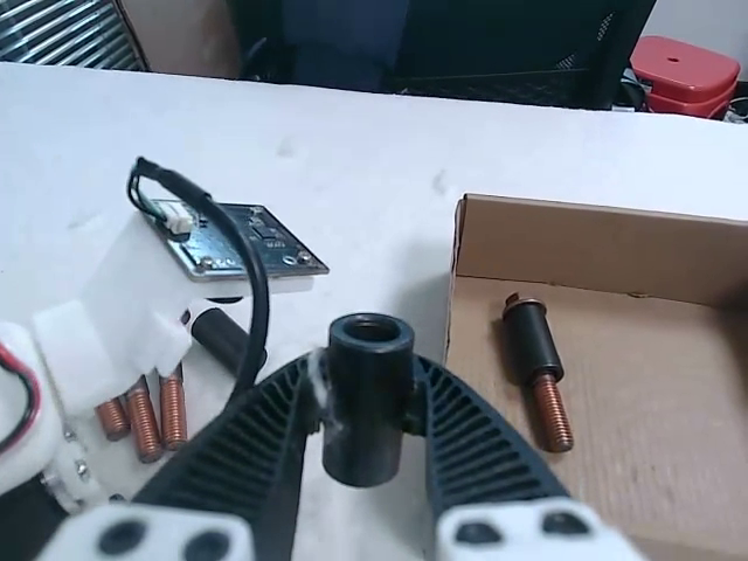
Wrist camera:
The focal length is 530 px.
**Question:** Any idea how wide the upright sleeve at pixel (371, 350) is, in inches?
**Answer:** My estimate is 0.8in.

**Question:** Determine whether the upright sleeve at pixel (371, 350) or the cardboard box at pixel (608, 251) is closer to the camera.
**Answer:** I'd say the upright sleeve.

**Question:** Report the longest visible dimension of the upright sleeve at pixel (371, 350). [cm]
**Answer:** Probably 4.2cm.

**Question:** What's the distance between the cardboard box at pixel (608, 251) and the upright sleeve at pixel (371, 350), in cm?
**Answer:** Roughly 23.4cm.

